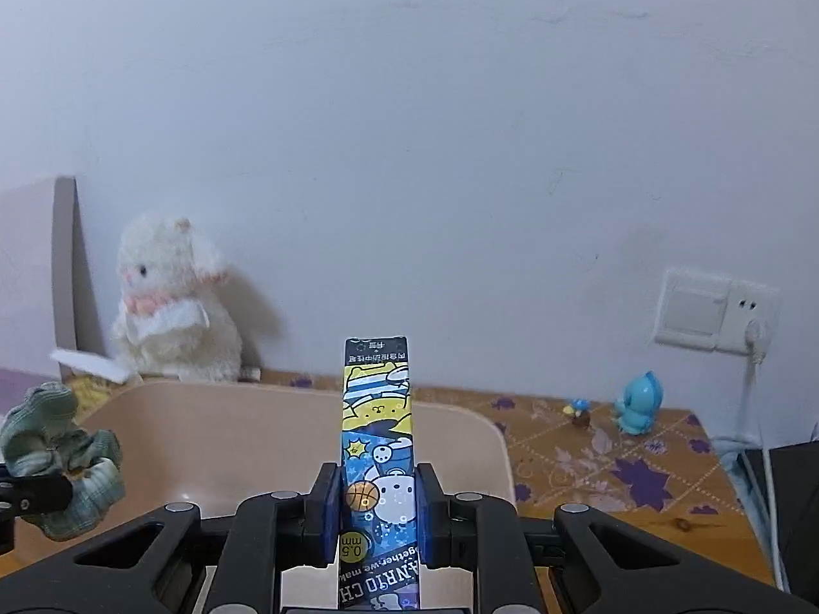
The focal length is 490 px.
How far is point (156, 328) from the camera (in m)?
0.485
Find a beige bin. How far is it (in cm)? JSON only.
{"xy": [214, 447], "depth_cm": 38.6}
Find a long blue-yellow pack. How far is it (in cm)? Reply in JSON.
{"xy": [379, 572], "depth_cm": 11.3}
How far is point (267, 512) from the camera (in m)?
0.088
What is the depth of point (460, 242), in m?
0.517
